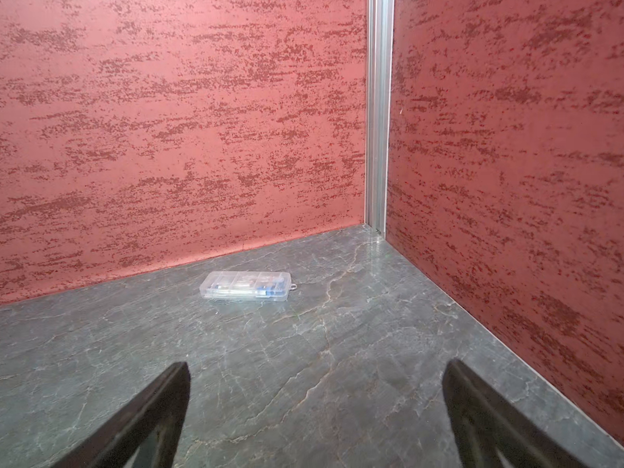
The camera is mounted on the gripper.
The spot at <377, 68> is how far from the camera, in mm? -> 443 mm.
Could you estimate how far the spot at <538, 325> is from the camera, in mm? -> 285 mm.
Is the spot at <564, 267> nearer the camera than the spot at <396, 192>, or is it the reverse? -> The spot at <564, 267>.
